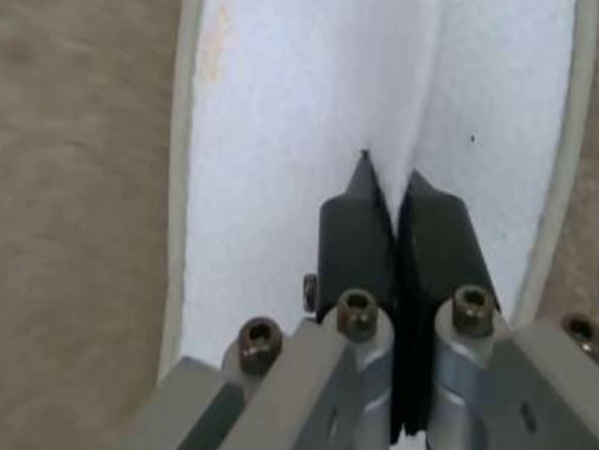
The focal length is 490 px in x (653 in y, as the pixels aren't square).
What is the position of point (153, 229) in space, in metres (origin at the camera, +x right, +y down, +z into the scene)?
(-0.046, 0.001, 0.156)

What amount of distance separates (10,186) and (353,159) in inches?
4.22

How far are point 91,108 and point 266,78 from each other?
0.056 meters

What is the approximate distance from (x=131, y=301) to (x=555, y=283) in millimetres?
138

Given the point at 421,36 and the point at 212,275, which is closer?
the point at 421,36

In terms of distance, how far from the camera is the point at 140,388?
158 mm

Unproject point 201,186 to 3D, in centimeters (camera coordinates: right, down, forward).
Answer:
(-3.2, -0.9, 16.0)

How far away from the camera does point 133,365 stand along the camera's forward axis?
15.7 cm

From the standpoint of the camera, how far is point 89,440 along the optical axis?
6.25 inches

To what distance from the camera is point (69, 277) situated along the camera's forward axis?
0.157 m

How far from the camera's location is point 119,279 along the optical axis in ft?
0.515

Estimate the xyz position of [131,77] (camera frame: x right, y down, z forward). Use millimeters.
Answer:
(-54, -35, 156)

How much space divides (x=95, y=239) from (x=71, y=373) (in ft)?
0.106

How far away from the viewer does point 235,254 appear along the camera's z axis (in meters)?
0.161

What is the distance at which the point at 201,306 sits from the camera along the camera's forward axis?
0.164m

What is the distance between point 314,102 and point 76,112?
7.5 centimetres

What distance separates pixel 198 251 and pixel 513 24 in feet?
0.380

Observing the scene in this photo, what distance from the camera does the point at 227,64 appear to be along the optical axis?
15.4 cm

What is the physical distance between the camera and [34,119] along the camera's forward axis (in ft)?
0.512
